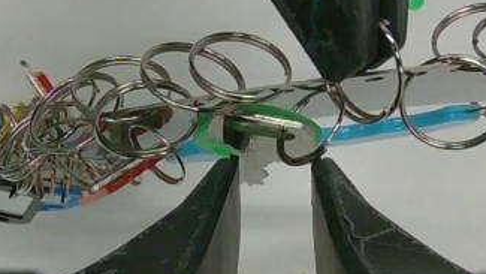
How far is the green-headed key near 254,128 from the end of the gripper fingers? Answer in a sentence.
The green-headed key near 254,128 is 2.0 cm away.
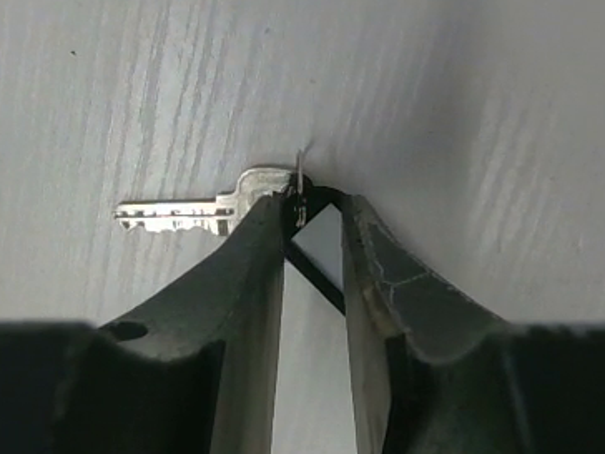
How far is the black tag near 319,273 from the end of the gripper fingers? Answer in a sentence.
The black tag near 319,273 is 2.3 cm away.
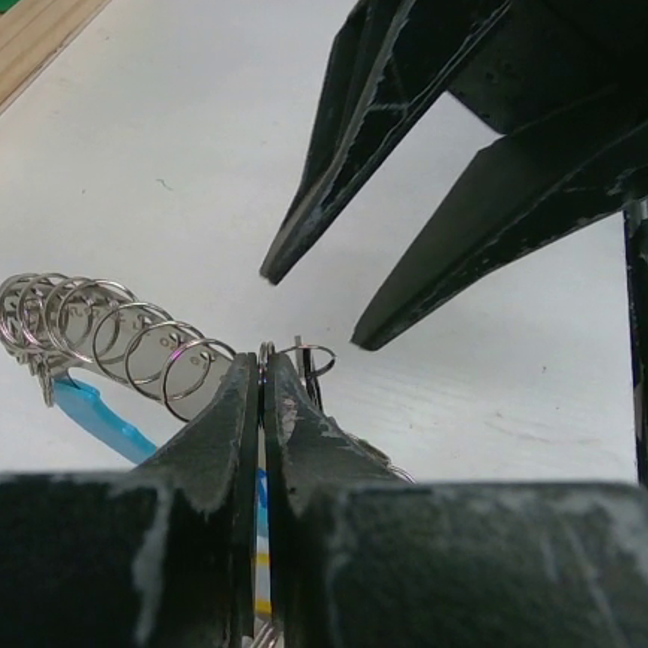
How far is the blue tag near 91,414 from the end of the gripper fingers? Answer in a sentence.
The blue tag near 91,414 is 8.3 cm away.
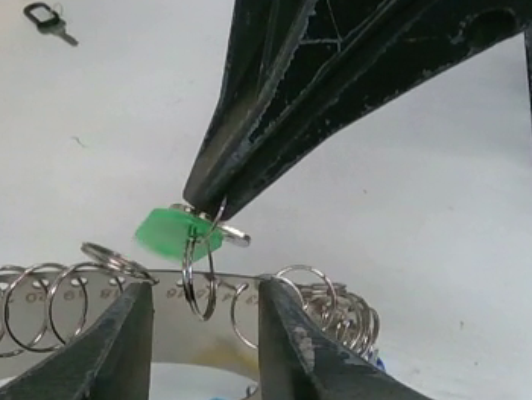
How far is the green-headed key near 166,228 from the end of the gripper fingers? Answer in a sentence.
The green-headed key near 166,228 is 2.0 cm away.
